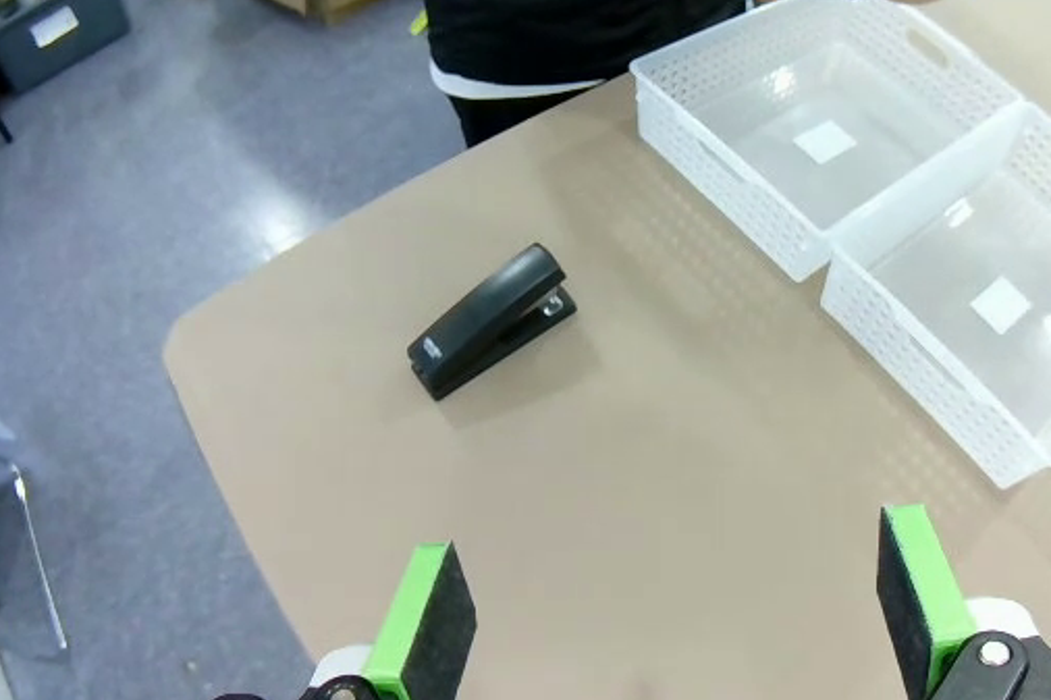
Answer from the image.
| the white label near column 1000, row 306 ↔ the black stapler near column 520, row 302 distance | 0.38 metres |
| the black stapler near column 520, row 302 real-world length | 0.11 metres |
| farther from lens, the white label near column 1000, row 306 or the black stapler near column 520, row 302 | the white label |
